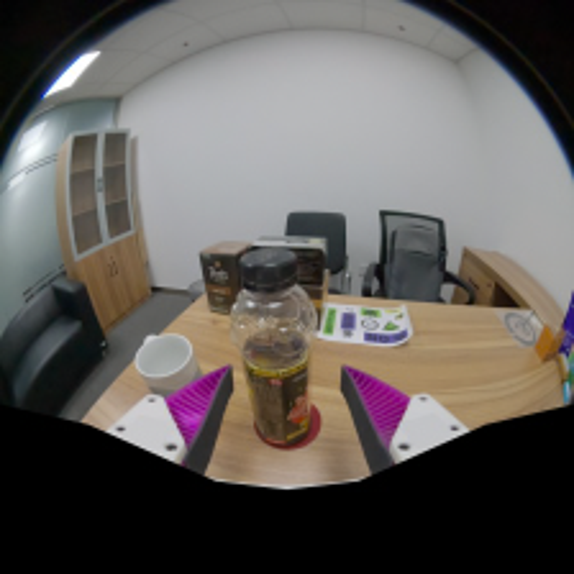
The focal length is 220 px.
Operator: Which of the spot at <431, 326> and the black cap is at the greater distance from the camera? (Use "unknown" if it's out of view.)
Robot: spot at <431, 326>
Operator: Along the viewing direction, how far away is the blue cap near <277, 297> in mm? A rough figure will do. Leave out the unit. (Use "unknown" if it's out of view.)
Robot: unknown
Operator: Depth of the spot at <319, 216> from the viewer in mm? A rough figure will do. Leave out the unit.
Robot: 1310
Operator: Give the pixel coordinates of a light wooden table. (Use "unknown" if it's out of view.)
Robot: <436, 347>
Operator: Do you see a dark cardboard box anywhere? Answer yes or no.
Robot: yes
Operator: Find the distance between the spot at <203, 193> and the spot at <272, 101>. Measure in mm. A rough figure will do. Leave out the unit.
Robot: 945
